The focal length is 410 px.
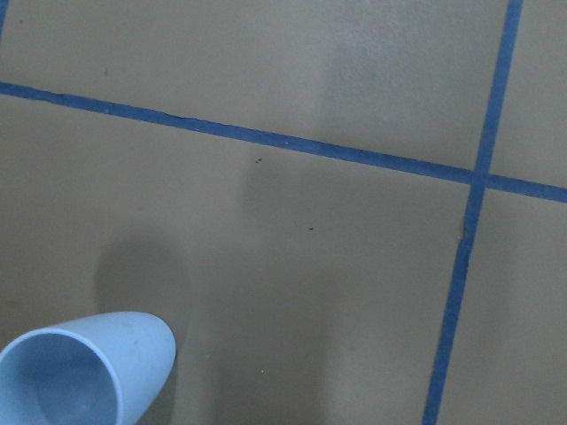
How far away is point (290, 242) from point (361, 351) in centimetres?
9.4

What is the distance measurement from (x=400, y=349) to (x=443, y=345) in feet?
0.10

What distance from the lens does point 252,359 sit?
305 mm

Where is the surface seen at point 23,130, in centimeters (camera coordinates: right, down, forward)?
(-21.3, -6.6, 33.3)

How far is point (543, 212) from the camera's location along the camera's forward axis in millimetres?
285

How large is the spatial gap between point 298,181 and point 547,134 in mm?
178

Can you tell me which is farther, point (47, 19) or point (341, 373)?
point (47, 19)

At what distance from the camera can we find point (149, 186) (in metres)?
0.32

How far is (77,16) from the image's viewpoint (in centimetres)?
33.1

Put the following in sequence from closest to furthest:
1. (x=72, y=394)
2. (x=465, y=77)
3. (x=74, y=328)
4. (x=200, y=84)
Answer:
(x=74, y=328) → (x=72, y=394) → (x=465, y=77) → (x=200, y=84)

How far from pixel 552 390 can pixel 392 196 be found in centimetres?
17.2

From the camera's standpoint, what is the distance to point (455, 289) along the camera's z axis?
0.29 metres

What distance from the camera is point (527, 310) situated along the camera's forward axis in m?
0.28

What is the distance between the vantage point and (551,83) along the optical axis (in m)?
0.29

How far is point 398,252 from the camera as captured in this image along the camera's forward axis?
29.5 cm

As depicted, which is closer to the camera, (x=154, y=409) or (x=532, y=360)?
(x=532, y=360)

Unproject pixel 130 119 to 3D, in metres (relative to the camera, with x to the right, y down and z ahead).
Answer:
(-0.121, -0.072, 0.322)

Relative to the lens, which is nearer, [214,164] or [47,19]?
[214,164]

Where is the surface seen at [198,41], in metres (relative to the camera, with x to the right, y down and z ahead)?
(-0.067, -0.132, 0.318)

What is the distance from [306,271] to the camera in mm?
302

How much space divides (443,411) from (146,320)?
0.714 ft

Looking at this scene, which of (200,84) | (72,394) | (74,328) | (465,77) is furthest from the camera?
(200,84)

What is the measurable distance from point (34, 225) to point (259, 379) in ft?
0.71
